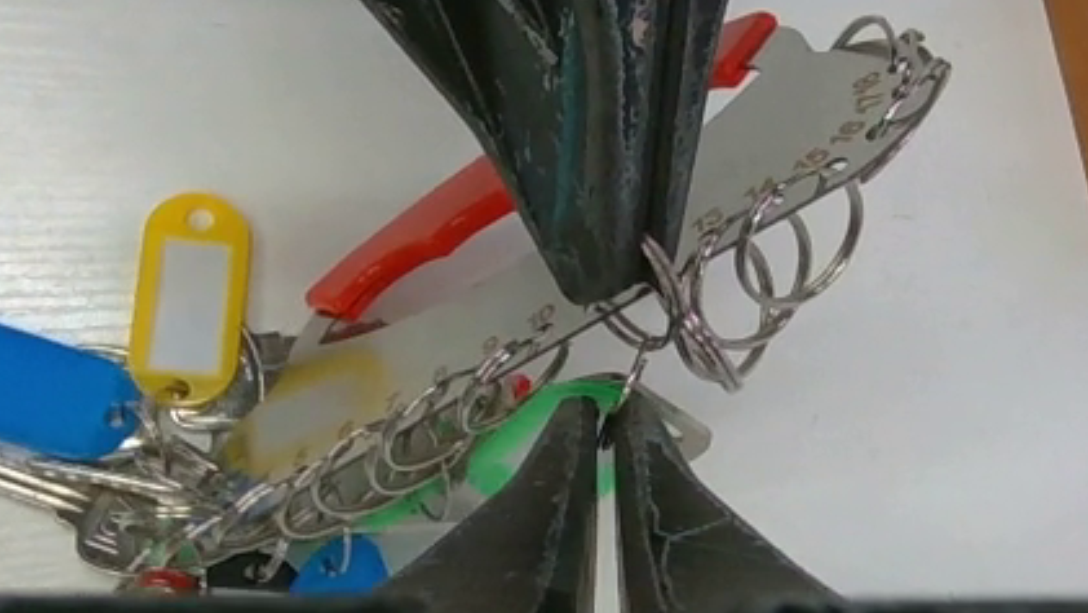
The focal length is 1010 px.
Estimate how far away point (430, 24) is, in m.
0.134
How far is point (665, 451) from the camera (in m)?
0.118
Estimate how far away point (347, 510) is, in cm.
17.0
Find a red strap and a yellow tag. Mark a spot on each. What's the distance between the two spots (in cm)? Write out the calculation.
Red strap: pixel (474, 200), depth ≈ 20.6 cm
Yellow tag: pixel (197, 239), depth ≈ 21.2 cm
Difference in the image plane ≈ 6.0 cm
Depth difference = 21.2 - 20.6 = 0.6 cm
Total distance = sqrt(difference in the image plane^2 + depth difference^2) = sqrt(6.0^2 + 0.6^2) = 6.0 cm
